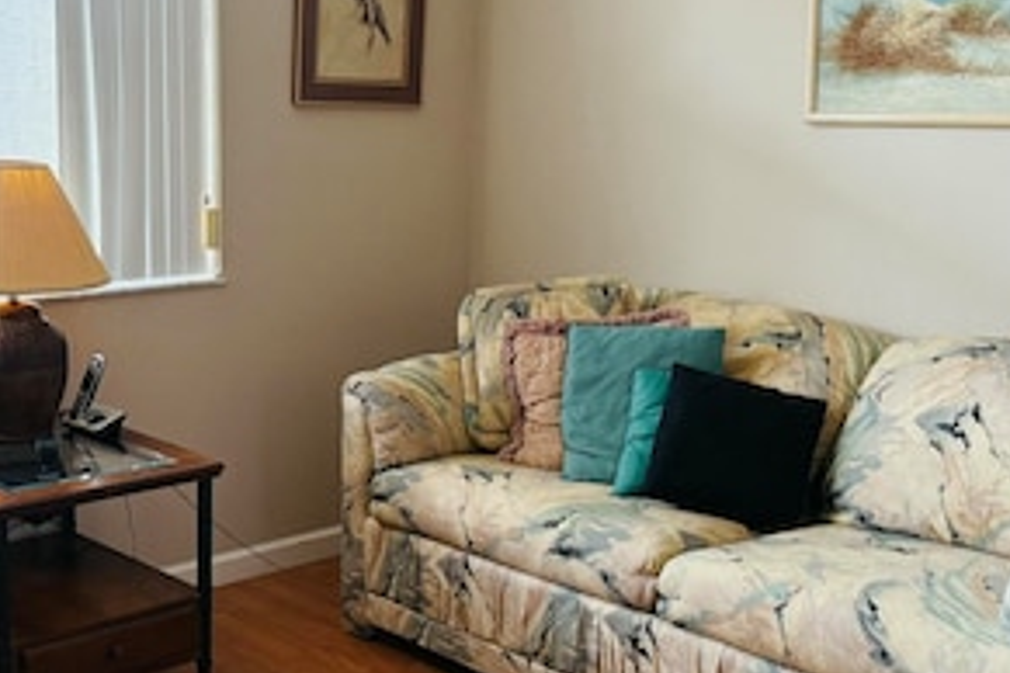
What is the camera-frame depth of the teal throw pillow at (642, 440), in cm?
366.0
